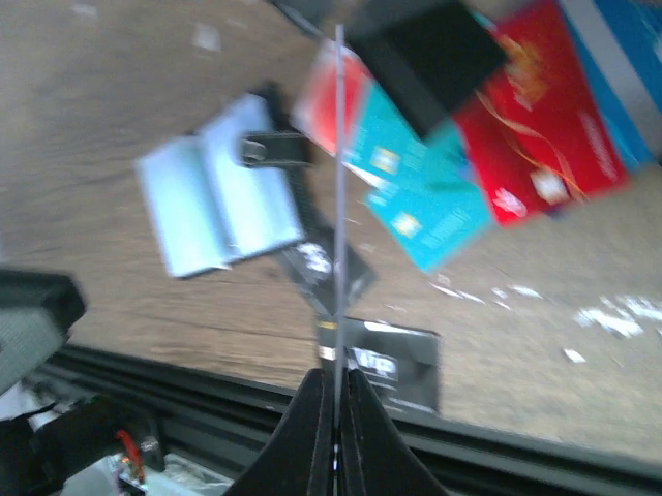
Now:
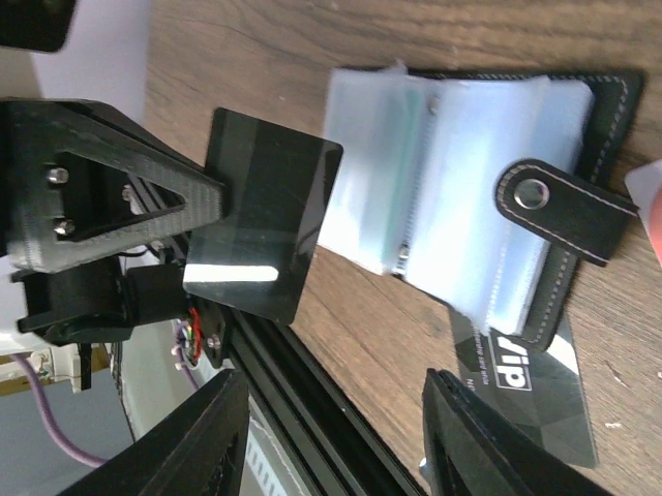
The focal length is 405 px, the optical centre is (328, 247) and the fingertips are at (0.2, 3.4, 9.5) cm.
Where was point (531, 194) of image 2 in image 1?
[259, 152]
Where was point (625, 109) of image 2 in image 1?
[281, 97]
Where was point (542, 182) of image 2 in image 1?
[257, 142]
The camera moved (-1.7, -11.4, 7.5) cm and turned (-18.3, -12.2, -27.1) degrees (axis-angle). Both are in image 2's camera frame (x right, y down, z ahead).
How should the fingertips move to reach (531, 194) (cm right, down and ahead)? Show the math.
In image 1: (259, 152)
Lens distortion: small
Corrected for the turn = (259, 152) rotated by (18.3, 12.2, 27.1) degrees = (431, 0)
Parallax in y = 0 − 194 = -194 px
Pixels from centre = 0 − 247 = -247 px
Depth = (focal length × move down − pixels from centre × move ahead) / parallax = (405 × (-11.4) − (-247) × 7.5) / (-194) = (-4617 − (-1852.5)) / (-194) = -2764.5 / (-194) = 14.2 cm
Right of the camera = (x − centre x) × depth / focal length = (531 − 328) × 14.2 / 405 = 7.1 cm
Down from the camera = (y − centre y) × depth / focal length = (194 − 247) × 14.2 / 405 = -1.9 cm
From the fingertips = (right, down, depth) − fingertips = (7.1, -1.9, 14.2) − (0.2, 3.4, 9.5) = (6.9, -5.3, 4.7) cm
If I closed now, would that point be between the fingertips? no
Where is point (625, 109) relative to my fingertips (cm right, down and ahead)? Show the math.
In image 1: (281, 97)
Lens distortion: small
Corrected for the turn = (281, 97) rotated by (18.3, 12.2, 27.1) degrees = (490, -61)
Parallax in y = -61 − 109 = -170 px
Pixels from centre = -61 − 247 = -308 px
Depth = (focal length × move down − pixels from centre × move ahead) / parallax = (405 × (-11.4) − (-308) × 7.5) / (-170) = (-4617 − (-2310)) / (-170) = -2307 / (-170) = 13.6 cm
Right of the camera = (x − centre x) × depth / focal length = (625 − 328) × 13.6 / 405 = 10.0 cm
Down from the camera = (y − centre y) × depth / focal length = (109 − 247) × 13.6 / 405 = -4.6 cm
From the fingertips = (right, down, depth) − fingertips = (10.0, -4.6, 13.6) − (0.2, 3.4, 9.5) = (9.8, -8.0, 4.1) cm
If I closed now, would that point be between the fingertips? no
